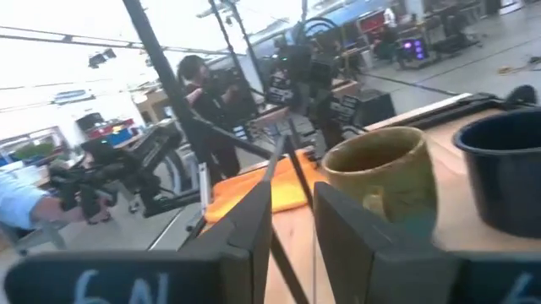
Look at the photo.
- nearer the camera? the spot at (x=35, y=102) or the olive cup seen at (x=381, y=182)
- The olive cup seen at (x=381, y=182) sits closer.
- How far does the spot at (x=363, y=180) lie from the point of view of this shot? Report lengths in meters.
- I'd say 0.229m.
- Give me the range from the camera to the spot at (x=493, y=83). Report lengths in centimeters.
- It's about 277.2cm away.
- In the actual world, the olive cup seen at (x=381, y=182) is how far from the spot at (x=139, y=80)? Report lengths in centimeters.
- 470.6cm
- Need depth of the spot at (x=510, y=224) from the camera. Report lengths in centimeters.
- Looks like 25.0cm.
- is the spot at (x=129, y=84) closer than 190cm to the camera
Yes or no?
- no
